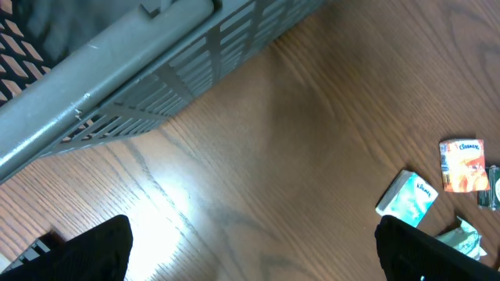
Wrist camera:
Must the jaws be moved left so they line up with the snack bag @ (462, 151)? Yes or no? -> no
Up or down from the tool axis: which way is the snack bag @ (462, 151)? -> down
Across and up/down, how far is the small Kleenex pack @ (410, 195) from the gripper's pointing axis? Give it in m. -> right by 0.219 m / down by 0.148 m
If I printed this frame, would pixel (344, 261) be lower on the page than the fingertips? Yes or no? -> yes
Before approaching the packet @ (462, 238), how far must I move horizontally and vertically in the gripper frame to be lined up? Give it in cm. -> right by 29.9 cm / down by 20.9 cm
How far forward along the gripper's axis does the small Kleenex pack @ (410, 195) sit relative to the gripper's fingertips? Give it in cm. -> 20.8 cm
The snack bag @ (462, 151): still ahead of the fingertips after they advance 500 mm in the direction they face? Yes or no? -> no
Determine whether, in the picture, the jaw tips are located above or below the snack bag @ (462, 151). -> below
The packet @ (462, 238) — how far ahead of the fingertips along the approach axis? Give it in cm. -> 18.9 cm
